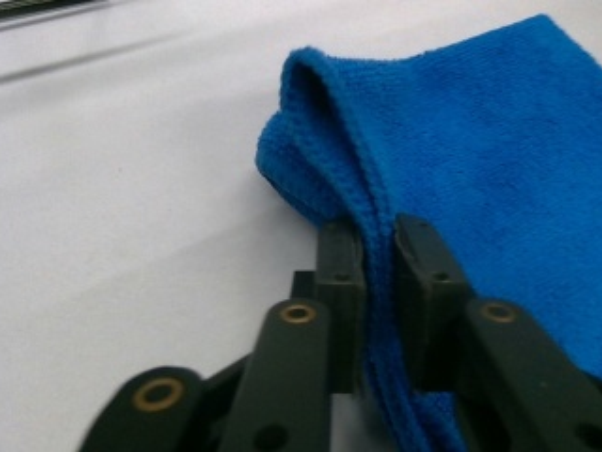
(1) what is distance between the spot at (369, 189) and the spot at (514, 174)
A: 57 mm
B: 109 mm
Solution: A
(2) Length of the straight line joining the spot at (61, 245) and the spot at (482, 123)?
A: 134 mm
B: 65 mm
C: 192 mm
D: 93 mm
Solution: A
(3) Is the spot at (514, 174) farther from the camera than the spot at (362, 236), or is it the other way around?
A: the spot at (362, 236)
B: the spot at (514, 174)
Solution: B
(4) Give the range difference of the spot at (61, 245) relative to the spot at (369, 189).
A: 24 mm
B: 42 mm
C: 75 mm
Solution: A
